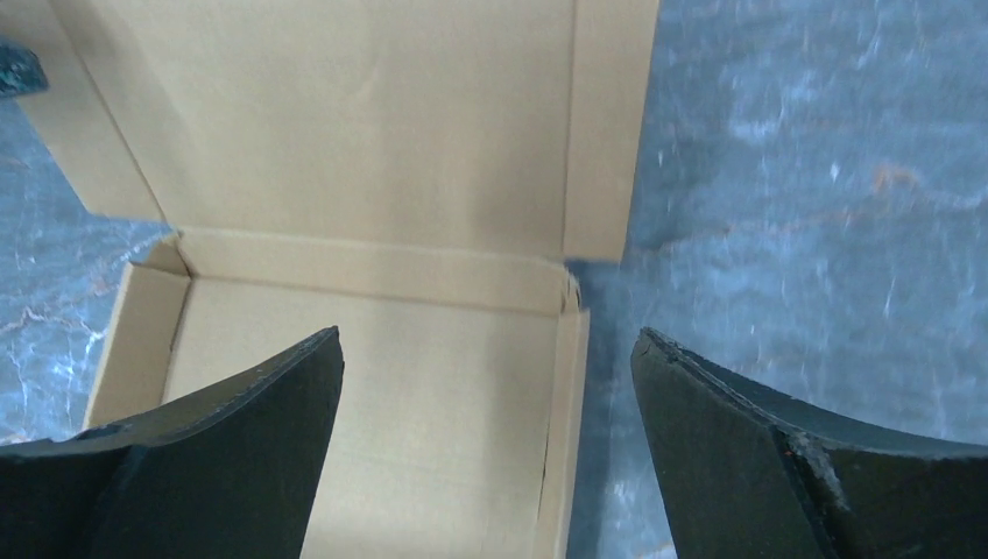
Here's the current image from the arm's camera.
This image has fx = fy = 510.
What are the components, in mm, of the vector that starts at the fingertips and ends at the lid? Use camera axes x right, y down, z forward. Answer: (-22, -72, 26)
